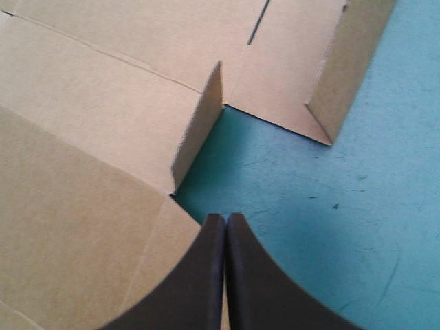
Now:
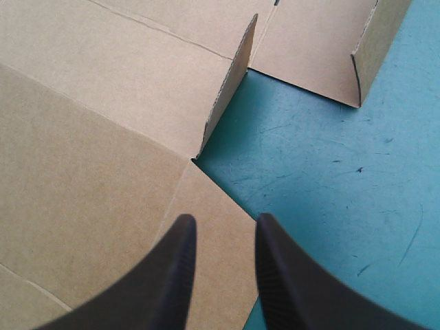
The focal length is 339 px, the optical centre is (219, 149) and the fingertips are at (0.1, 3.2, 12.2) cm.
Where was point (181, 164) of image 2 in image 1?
[160, 199]
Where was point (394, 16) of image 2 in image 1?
[357, 59]
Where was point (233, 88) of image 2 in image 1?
[206, 125]
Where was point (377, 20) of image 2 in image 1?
[330, 69]
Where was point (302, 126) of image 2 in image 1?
[278, 162]
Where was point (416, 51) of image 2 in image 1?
[387, 89]
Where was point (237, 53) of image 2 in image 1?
[202, 98]
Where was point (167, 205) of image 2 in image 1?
[146, 240]
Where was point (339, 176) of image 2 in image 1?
[316, 212]
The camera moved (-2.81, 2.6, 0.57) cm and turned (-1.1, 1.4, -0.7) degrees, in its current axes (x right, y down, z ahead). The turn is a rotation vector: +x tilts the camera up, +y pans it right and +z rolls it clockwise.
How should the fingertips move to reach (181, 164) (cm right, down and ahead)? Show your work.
Same point in image 1: (160, 199)
Lens distortion: small
Corrected for the turn = (160, 199) rotated by (1.1, -1.4, 0.7) degrees = (151, 192)
Parallax in x = 151 - 181 = -30 px
Pixels from centre = 151 - 219 = -68 px
Depth = (focal length × move right - pixels from centre × move ahead) / parallax = (339 × (-2.81) - (-68) × 0.57) / (-30) = (-952.59 - (-38.76)) / (-30) = -913.83 / (-30) = 30.5 cm
Right of the camera = (x - centre x) × depth / focal length = (181 - 219) × 30.5 / 339 = -3.4 cm
Down from the camera = (y - centre y) × depth / focal length = (164 - 149) × 30.5 / 339 = 1.3 cm
Offset = (right, down, depth) - fingertips = (-3.4, 1.3, 30.5) - (0.1, 3.2, 12.2) = (-3.5, -1.9, 18.3) cm
Between the fingers? no
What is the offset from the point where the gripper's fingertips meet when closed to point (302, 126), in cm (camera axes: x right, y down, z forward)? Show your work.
Same point in image 1: (278, 162)
Lens distortion: small
Corrected for the turn = (278, 162) rotated by (1.1, -1.4, 0.7) degrees = (269, 156)
Parallax in x = 269 - 302 = -33 px
Pixels from centre = 269 - 219 = 50 px
Depth = (focal length × move right - pixels from centre × move ahead) / parallax = (339 × (-2.81) - 50 × 0.57) / (-33) = (-952.59 - 28.5) / (-33) = -981.09 / (-33) = 29.7 cm
Right of the camera = (x - centre x) × depth / focal length = (302 - 219) × 29.7 / 339 = 7.3 cm
Down from the camera = (y - centre y) × depth / focal length = (126 - 149) × 29.7 / 339 = -2.0 cm
Offset = (right, down, depth) - fingertips = (7.3, -2.0, 29.7) - (0.1, 3.2, 12.2) = (7.2, -5.2, 17.5) cm
Between the fingers? no
